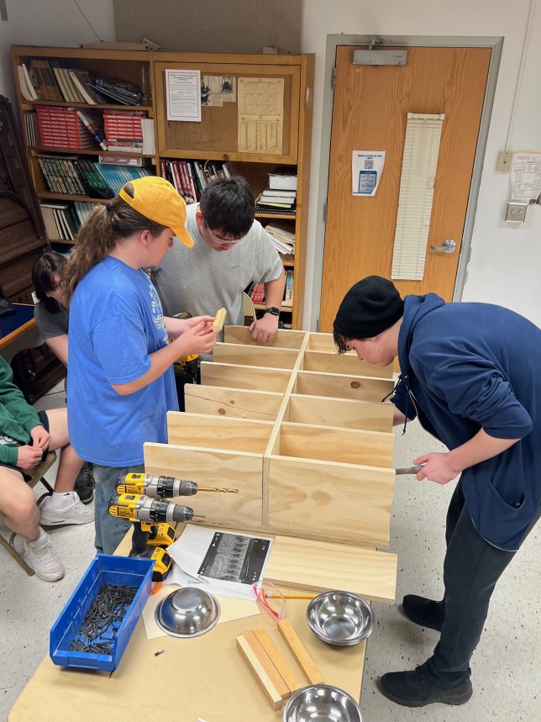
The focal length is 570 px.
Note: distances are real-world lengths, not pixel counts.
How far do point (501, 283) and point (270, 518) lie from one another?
3.11m

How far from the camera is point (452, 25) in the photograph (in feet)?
11.8

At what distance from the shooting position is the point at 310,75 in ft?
12.2

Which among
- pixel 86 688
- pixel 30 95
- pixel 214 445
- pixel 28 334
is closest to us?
pixel 86 688

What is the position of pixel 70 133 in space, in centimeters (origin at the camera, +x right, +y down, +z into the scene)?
(-136, -155, 396)

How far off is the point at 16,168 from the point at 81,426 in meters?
2.83

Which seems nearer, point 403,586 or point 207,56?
point 403,586

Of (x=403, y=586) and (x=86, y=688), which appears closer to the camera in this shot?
(x=86, y=688)

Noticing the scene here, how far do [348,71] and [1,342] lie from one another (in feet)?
8.94

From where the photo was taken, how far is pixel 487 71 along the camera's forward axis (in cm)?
364

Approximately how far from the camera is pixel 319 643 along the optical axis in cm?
131

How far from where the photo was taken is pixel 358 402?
1.93 meters

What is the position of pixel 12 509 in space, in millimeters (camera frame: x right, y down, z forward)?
(-1070, 617, 2342)

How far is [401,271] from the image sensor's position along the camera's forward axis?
4.17 metres

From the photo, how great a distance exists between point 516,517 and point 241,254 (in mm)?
1459

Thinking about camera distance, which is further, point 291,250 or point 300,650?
point 291,250

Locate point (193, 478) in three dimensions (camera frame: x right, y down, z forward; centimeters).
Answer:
(-23, 35, 168)

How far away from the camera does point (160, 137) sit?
149 inches

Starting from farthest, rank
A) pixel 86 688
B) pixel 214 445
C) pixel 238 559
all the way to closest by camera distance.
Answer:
pixel 214 445 > pixel 238 559 > pixel 86 688

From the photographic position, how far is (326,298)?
14.3ft

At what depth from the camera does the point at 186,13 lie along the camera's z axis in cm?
381

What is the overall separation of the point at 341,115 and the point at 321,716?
3630 mm

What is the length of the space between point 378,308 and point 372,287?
0.06 meters
